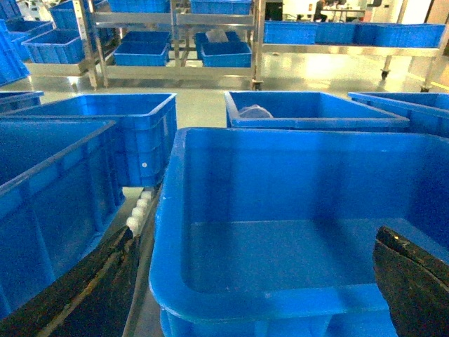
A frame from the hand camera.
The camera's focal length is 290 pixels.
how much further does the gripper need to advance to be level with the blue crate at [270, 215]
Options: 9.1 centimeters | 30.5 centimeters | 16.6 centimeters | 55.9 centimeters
30.5 centimeters
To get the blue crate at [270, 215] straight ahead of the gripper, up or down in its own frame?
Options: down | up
down
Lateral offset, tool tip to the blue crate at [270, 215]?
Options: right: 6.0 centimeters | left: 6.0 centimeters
right: 6.0 centimeters
